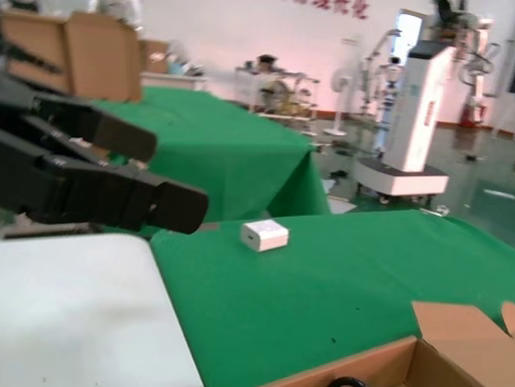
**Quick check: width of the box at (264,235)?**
6.7 cm

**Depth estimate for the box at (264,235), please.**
55.4 cm

